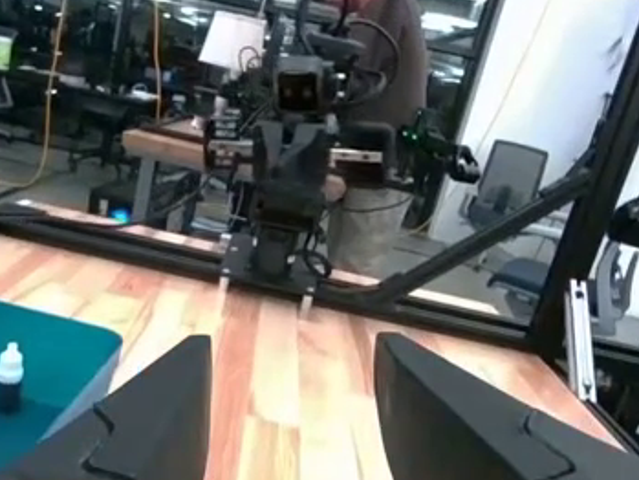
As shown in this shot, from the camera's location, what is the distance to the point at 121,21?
13.157 ft

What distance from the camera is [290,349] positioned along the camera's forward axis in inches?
24.69

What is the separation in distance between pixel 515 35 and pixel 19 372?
14.525ft

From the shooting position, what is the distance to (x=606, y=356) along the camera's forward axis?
2.648 ft

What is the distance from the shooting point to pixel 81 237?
0.774m

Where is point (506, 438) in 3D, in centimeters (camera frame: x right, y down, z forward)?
(2.1, 2.2, 6.9)

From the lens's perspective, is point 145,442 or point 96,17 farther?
point 96,17

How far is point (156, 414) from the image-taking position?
7.1 centimetres

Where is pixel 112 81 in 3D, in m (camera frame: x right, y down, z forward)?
(-1.467, -1.122, 4.083)

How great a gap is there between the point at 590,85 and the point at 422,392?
4.691m

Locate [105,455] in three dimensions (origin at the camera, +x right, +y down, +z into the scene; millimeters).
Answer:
(-23, 23, 60)

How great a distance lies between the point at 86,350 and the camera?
40.9cm

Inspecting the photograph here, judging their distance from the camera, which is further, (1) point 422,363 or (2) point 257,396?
(2) point 257,396

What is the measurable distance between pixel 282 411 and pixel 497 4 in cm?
431.6

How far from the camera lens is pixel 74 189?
13.000 feet

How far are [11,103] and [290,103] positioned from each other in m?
4.318

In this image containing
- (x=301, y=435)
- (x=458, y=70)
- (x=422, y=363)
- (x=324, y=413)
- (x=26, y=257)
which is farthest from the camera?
(x=458, y=70)

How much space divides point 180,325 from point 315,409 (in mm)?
181

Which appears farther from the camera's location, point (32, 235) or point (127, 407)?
point (32, 235)

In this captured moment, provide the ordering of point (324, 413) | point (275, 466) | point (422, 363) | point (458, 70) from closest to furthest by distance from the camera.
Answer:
point (422, 363)
point (275, 466)
point (324, 413)
point (458, 70)

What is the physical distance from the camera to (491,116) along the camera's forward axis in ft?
14.430

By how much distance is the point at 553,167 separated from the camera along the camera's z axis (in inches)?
174.85

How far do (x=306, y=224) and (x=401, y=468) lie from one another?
659 mm
